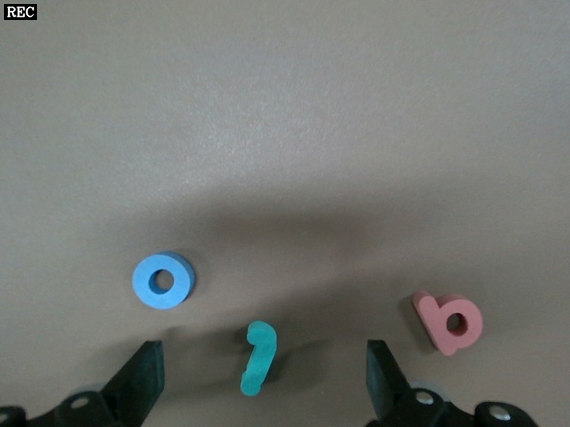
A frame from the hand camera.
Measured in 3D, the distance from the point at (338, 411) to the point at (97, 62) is 19.6 cm.
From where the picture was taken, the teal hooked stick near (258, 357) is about 15.7 cm away.
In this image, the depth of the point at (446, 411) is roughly 9.9 cm.
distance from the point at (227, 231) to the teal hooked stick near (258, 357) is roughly 5.9 cm
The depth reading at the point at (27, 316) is 15.7 cm.
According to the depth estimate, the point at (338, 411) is 16.9 cm from the camera.
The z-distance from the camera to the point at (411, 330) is 16.7 cm.
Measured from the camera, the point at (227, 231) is 15.7 cm away.
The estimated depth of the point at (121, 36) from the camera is 14.6 cm.
